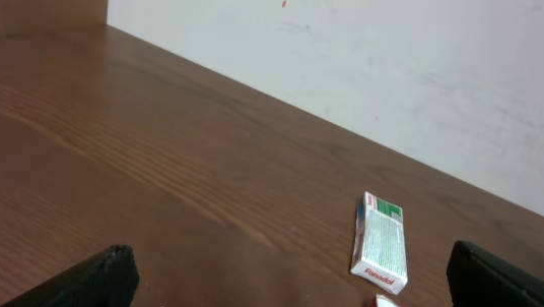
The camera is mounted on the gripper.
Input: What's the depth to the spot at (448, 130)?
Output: 56.4 centimetres
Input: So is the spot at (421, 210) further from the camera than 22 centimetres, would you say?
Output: yes
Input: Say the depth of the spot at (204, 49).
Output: 64.7 centimetres
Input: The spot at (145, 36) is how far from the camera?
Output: 67.5 centimetres
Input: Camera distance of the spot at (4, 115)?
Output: 37.3 centimetres
